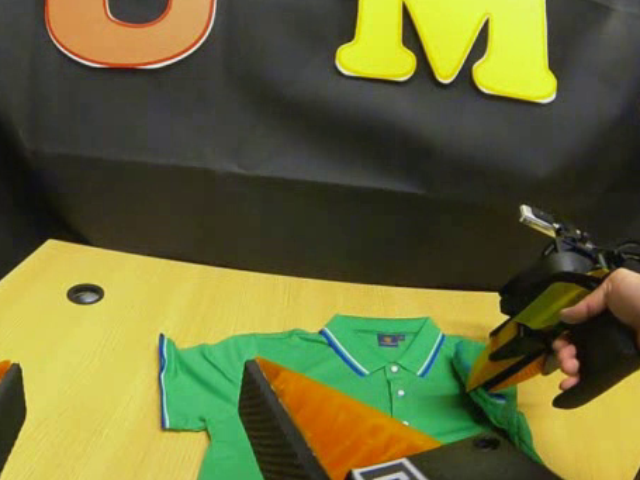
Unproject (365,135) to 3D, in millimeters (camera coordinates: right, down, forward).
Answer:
(69, -158, 614)

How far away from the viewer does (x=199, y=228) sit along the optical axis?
0.674m

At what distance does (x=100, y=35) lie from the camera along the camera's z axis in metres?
0.520

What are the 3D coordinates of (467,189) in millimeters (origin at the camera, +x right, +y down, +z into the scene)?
(230, -77, 658)

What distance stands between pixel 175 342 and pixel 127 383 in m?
0.098

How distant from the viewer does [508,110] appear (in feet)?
2.006

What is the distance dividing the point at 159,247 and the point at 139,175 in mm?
145

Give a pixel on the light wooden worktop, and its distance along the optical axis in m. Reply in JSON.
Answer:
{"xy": [78, 463], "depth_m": 0.307}

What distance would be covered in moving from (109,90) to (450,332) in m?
0.636

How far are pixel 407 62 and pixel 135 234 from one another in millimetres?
511

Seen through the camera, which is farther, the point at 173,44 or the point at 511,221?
the point at 511,221

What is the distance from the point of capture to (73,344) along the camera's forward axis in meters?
0.455

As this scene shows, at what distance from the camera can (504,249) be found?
0.724 metres

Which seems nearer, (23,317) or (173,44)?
(23,317)

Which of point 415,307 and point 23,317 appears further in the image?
point 415,307

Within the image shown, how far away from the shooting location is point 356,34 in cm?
55.4

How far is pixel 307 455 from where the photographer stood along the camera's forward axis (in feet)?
0.329

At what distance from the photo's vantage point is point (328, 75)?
57.7 centimetres
